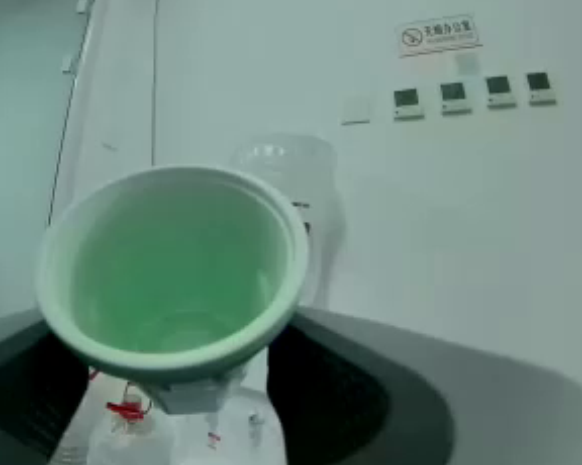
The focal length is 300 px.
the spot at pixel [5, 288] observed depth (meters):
0.896
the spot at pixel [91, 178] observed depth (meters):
1.099
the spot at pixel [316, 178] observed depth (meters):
0.783
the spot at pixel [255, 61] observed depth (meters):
1.075
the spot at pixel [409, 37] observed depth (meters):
0.928
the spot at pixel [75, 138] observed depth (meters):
1.000
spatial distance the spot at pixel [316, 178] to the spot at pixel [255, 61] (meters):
0.626
